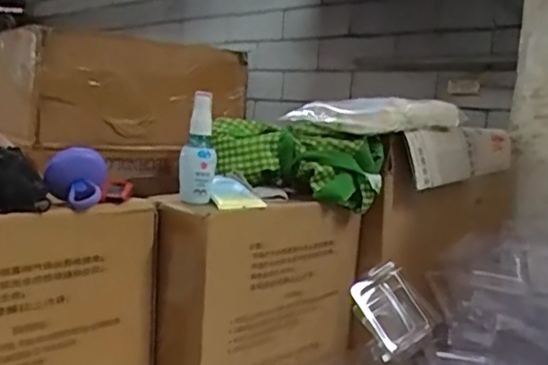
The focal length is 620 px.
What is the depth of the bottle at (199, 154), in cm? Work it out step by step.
Edges: (197, 91), (197, 204)
Real size ≈ 12.7 cm
Apparent size = 204 − 91 = 113 px
Depth = focal length × real size / apparent size = 620 × 12.7 / 113 = 69.7 cm
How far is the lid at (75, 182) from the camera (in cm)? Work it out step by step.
Edges: (42, 176), (107, 176)
Real size ≈ 6.3 cm
Apparent size = 107 − 42 = 65 px
Depth = focal length × real size / apparent size = 620 × 6.3 / 65 = 60.1 cm
